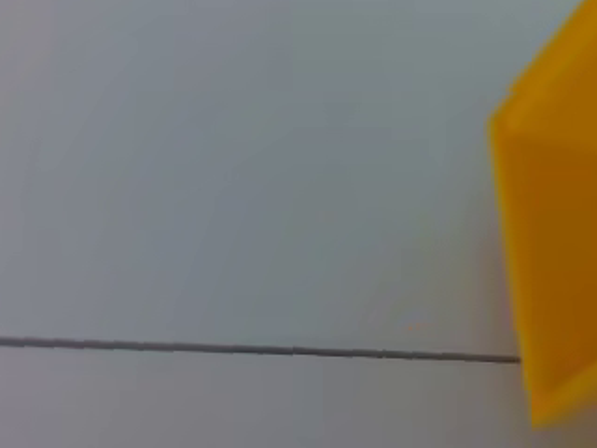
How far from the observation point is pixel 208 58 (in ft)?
1.76

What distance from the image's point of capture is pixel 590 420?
1.603 feet

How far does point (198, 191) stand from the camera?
19.58 inches

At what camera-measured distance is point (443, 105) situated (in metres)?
0.56

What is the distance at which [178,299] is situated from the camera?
46.9cm

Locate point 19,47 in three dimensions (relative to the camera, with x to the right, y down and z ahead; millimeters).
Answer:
(-121, -78, 511)

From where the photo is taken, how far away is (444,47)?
580 mm

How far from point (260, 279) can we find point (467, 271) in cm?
9.7

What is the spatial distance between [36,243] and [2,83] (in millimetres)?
79

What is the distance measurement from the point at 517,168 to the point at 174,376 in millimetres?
167

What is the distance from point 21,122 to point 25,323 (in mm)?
93

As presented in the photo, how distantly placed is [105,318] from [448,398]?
0.14 meters

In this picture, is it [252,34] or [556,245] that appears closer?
[556,245]

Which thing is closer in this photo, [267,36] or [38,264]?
[38,264]

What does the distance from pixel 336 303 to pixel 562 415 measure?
109 millimetres

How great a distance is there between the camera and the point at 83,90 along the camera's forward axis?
508 mm

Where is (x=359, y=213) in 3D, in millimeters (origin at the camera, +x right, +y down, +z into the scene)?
(27, -5, 513)

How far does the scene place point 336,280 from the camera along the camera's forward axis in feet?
1.61

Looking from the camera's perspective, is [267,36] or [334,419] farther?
[267,36]

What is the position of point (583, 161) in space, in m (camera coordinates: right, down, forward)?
(0.125, -0.027, 0.490)

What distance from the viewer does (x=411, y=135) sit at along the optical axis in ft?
1.79
